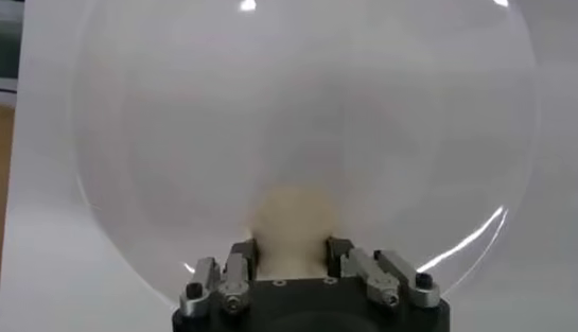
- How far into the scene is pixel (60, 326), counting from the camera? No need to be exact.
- roughly 235 mm
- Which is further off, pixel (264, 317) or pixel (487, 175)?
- pixel (487, 175)
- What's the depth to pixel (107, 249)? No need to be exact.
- roughly 240 mm
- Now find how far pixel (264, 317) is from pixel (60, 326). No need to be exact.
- roughly 186 mm
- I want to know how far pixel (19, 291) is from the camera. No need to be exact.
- roughly 233 mm
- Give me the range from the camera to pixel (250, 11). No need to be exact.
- roughly 247 mm
